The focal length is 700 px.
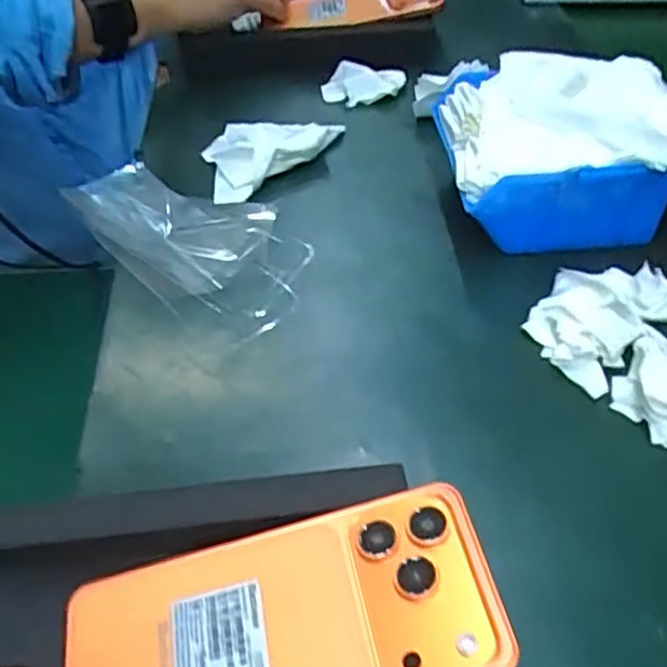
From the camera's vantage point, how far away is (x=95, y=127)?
2.576 feet

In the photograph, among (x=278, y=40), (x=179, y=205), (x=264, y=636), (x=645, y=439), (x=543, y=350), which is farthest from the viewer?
(x=278, y=40)

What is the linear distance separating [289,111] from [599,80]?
230 millimetres

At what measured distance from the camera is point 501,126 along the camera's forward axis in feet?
1.378

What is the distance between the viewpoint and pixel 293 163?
49.4 centimetres

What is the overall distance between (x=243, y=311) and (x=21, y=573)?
0.600ft

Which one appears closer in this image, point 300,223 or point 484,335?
point 484,335

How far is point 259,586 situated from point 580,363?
203mm

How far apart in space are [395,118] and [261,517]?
360 millimetres

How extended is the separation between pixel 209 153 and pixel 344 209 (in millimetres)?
110

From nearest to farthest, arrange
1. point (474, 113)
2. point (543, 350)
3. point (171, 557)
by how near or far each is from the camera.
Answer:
1. point (171, 557)
2. point (543, 350)
3. point (474, 113)

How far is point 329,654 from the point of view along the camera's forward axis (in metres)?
0.250

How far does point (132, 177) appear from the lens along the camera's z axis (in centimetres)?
50.2

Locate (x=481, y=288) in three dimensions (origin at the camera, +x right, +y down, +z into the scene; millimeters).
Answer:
(91, -27, 425)

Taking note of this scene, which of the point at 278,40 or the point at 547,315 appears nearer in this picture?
the point at 547,315

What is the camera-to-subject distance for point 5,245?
81.2cm

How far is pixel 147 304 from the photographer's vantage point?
15.53 inches

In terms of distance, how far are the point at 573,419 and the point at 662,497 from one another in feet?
0.182

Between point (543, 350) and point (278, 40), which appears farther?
point (278, 40)

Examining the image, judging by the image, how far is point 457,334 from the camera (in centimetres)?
40.5

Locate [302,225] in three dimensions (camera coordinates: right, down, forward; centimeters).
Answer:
(-2.0, -7.2, 46.1)

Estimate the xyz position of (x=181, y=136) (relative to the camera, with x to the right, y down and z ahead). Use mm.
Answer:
(-137, -178, 628)

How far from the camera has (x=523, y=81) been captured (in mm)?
431
